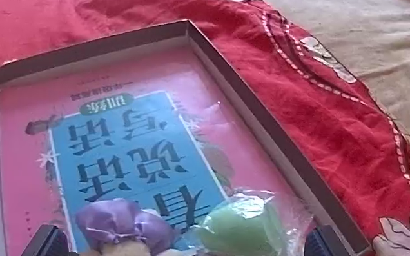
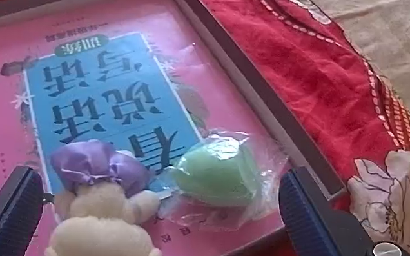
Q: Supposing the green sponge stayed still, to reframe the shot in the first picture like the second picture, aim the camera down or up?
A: down
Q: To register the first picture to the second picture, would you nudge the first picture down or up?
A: up
